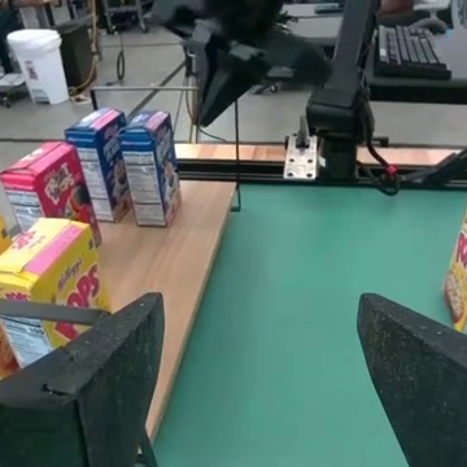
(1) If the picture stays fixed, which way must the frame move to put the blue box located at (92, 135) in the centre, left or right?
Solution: Left
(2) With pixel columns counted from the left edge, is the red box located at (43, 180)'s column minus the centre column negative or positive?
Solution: Negative
